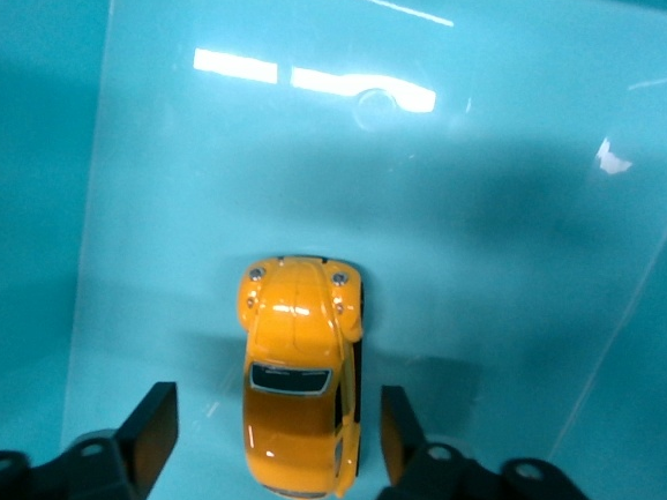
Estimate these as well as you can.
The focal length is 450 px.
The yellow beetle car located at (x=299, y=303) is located 4.5cm from the end effector's fingertips.
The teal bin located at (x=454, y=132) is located 12.2cm from the end effector's fingertips.
